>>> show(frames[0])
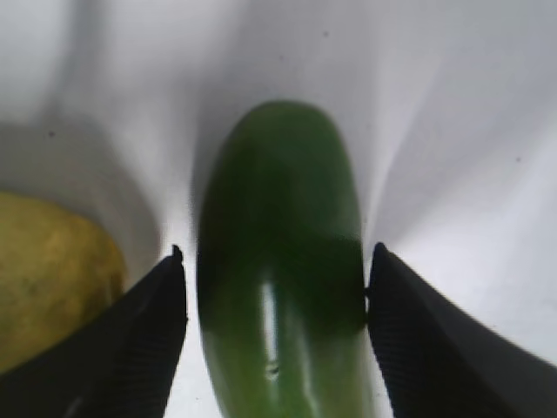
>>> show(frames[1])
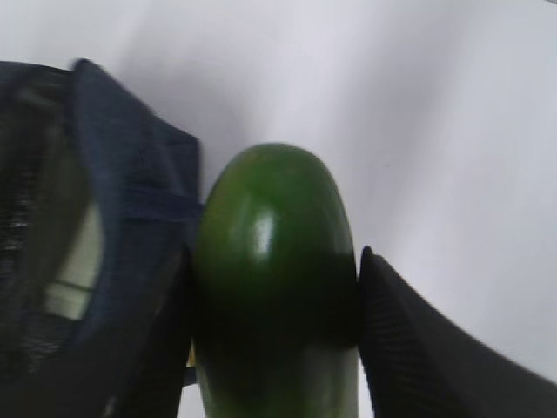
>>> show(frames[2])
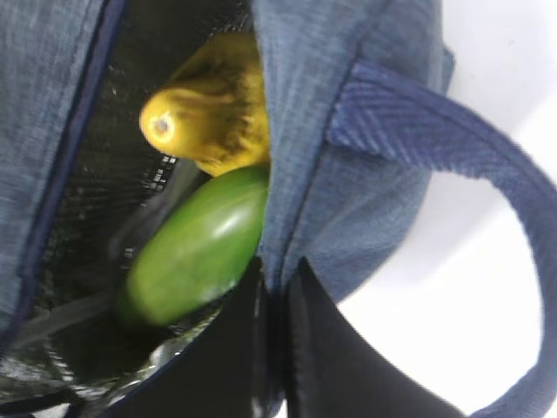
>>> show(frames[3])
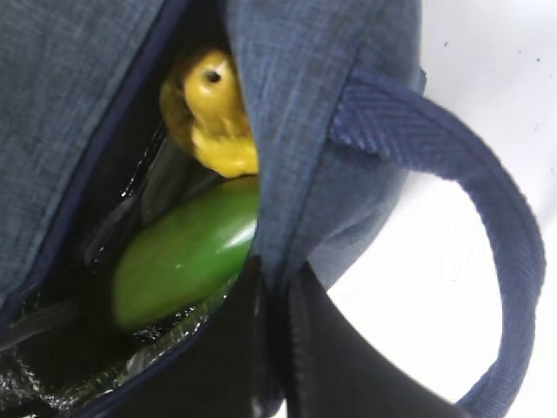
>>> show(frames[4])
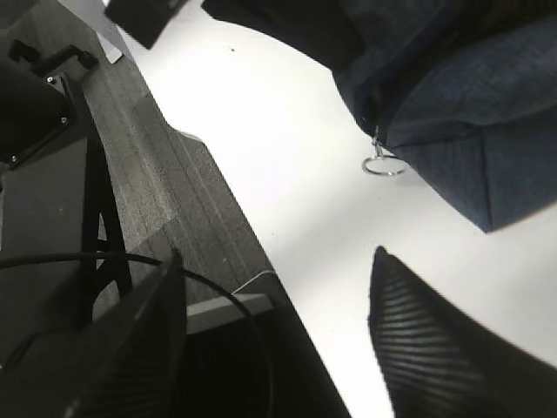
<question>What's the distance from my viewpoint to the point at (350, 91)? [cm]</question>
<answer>23 centimeters.</answer>
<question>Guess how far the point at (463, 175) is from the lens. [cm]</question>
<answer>26 centimeters, roughly.</answer>
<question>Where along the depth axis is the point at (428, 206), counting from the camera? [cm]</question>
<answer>Somewhere near 32 centimeters.</answer>
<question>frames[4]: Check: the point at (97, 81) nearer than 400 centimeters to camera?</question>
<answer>yes</answer>
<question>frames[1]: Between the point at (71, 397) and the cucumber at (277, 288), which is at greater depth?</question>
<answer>The cucumber at (277, 288) is further away.</answer>
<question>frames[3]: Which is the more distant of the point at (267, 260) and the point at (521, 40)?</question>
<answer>Looks like the point at (521, 40).</answer>
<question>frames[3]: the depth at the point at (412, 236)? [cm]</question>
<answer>It's roughly 26 centimeters from the lens.</answer>
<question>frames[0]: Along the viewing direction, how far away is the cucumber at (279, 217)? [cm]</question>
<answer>Depth: 11 centimeters.</answer>
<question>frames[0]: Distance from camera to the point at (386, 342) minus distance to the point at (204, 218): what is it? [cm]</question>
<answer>Estimated -2 centimeters.</answer>
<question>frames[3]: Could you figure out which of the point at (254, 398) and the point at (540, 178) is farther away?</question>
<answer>It's the point at (540, 178).</answer>
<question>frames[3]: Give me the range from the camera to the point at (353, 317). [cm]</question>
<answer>Roughly 27 centimeters from the viewpoint.</answer>
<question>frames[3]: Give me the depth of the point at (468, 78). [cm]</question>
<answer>25 centimeters or so.</answer>
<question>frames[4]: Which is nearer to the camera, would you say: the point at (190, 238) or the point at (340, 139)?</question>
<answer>Going with the point at (340, 139).</answer>
